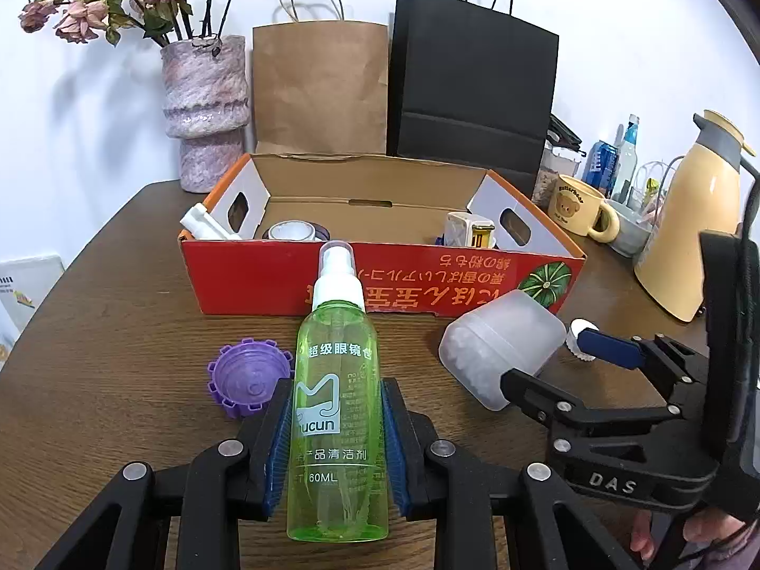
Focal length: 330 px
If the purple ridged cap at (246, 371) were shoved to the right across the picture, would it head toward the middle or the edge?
the middle
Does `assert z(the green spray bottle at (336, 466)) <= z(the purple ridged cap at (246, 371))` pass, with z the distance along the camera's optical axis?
yes
